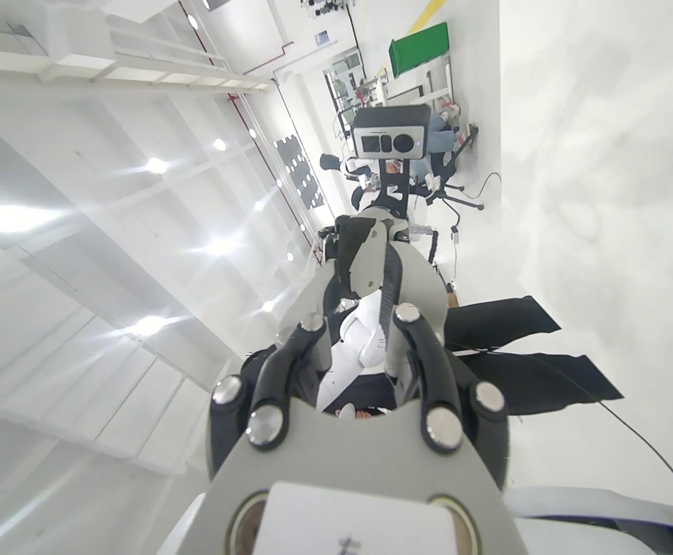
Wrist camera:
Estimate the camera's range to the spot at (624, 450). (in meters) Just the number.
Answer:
1.26
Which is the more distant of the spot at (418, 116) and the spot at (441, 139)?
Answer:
spot at (441, 139)
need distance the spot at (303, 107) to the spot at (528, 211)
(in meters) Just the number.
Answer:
7.07
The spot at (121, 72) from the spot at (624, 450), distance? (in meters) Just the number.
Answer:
7.49
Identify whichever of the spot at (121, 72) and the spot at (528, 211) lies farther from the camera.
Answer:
spot at (121, 72)
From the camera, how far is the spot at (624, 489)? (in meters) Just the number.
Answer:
1.30
